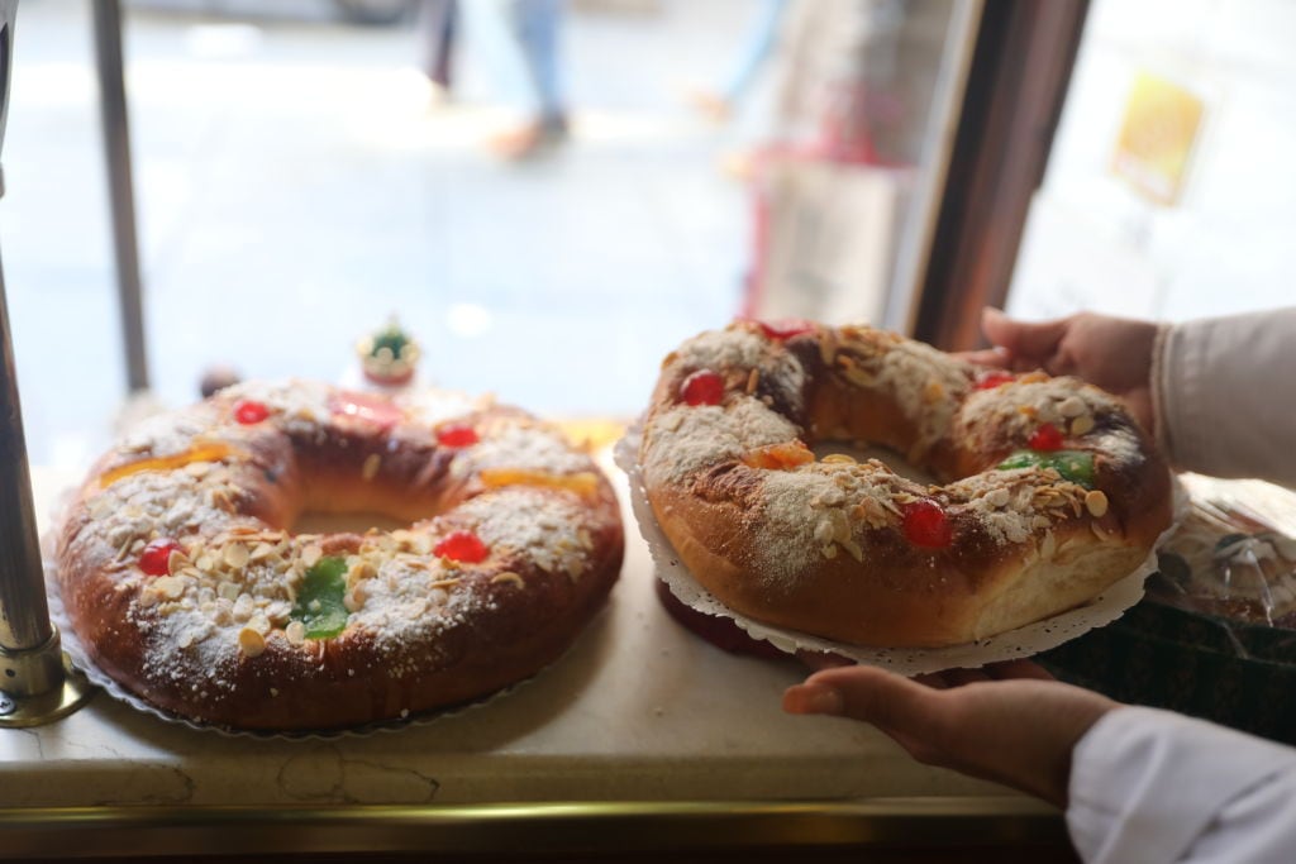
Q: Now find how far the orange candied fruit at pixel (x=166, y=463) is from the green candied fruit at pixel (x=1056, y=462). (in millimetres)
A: 486 mm
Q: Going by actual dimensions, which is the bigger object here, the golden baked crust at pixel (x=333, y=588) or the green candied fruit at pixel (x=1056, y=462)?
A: the golden baked crust
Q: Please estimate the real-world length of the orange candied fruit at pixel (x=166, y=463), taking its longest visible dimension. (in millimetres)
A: 74 mm
